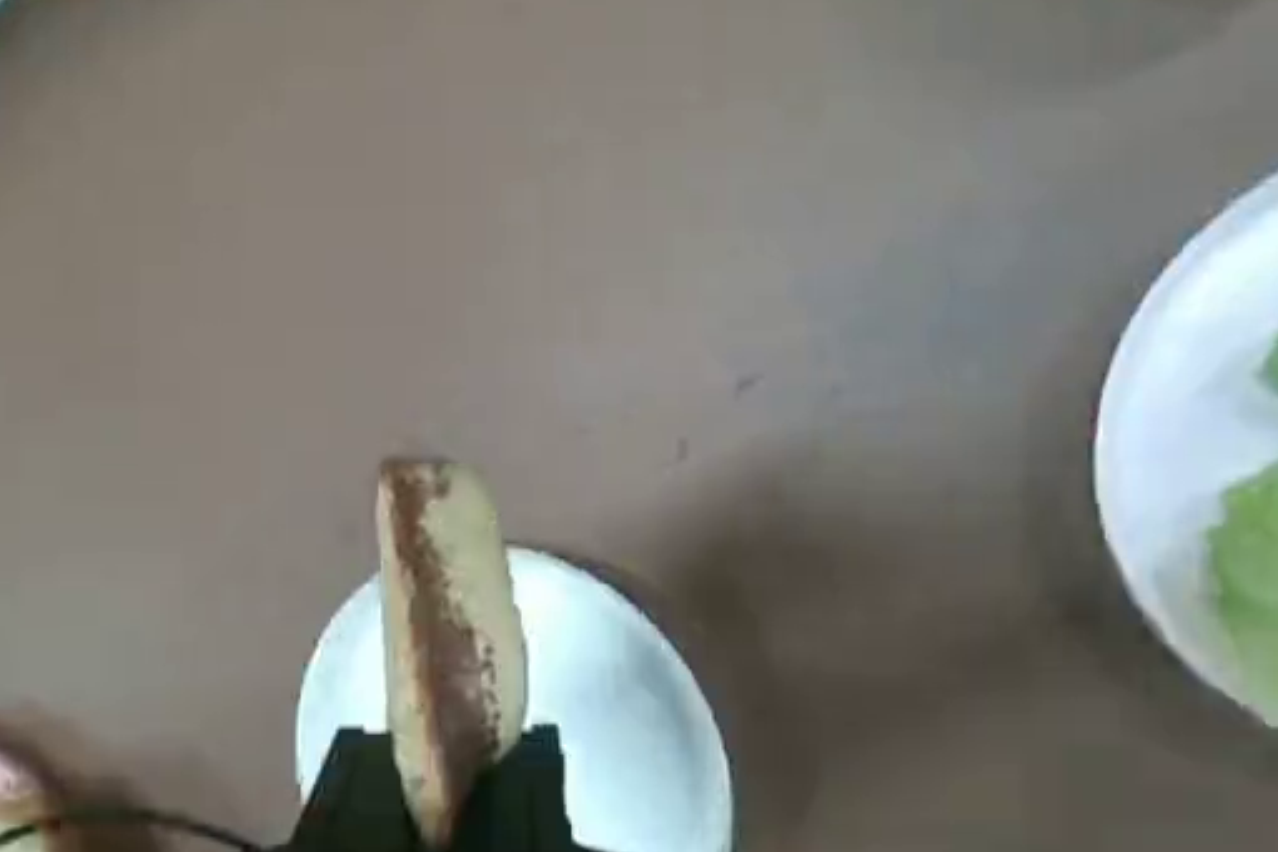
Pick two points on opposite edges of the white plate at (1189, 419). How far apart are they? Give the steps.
True size ~ 13.1 cm
Opposite edges: (1199, 234), (1199, 675)
Size in pixels = 675 - 234 = 441 px
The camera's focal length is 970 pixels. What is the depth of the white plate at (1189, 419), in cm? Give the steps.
Distance = focal length * true size / size in pixels = 970 * 13.1 / 441 = 28.8 cm
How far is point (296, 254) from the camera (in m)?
0.417
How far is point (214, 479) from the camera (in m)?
0.446
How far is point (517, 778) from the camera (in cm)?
12.7
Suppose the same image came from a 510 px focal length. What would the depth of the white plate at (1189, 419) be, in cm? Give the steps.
Distance = focal length * true size / size in pixels = 510 * 13.1 / 441 = 15.1 cm
